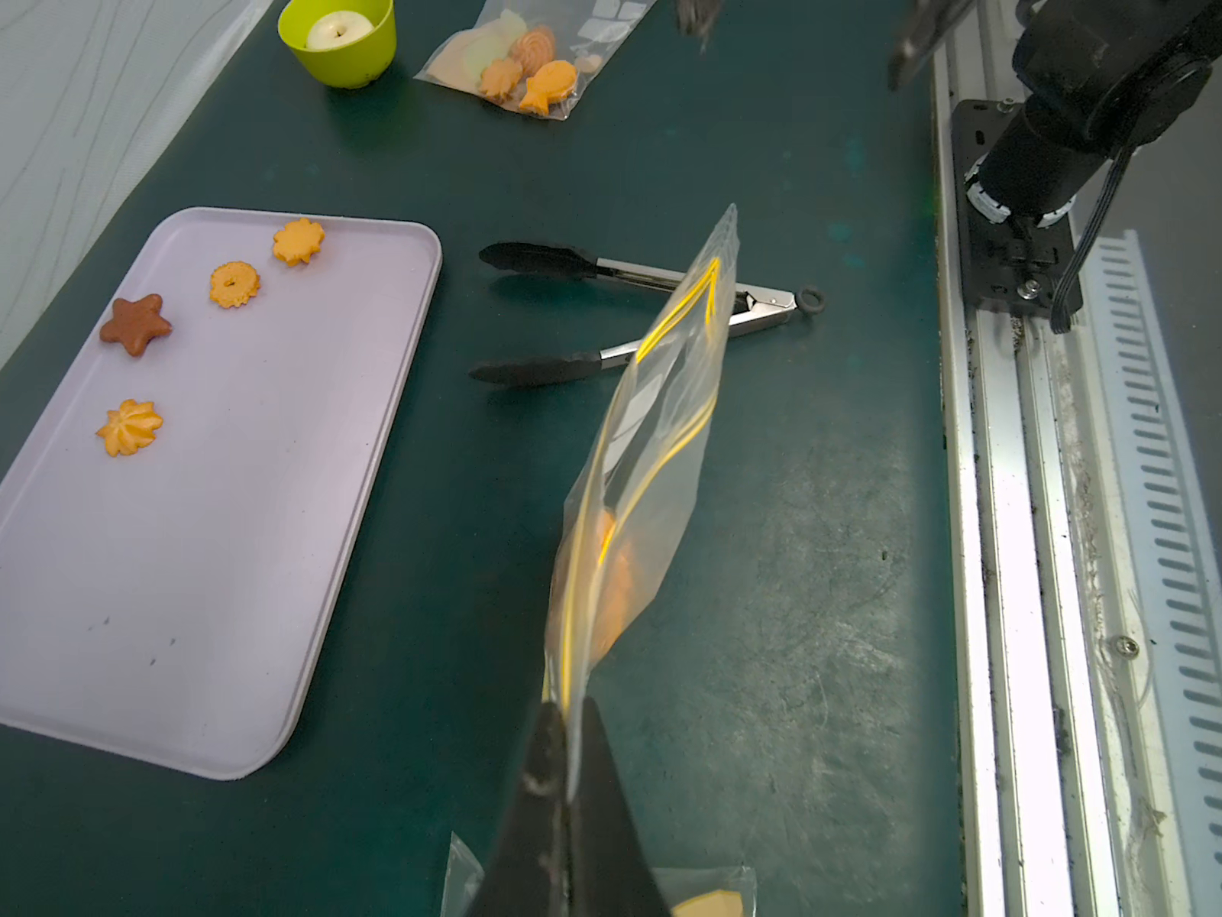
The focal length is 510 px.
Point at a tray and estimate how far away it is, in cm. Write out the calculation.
Pixel: (156, 596)
Edge pixels: (82, 745), (252, 211)
Span in pixels = √((252 − 82)² + (745 − 211)²) = 560 px
True span ≈ 38.9 cm
Depth = focal length × true span / span in pixels = 510 × 38.9 / 560 = 35.4 cm
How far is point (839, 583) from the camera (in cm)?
30.1
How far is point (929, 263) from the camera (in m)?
0.38
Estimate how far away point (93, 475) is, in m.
0.37
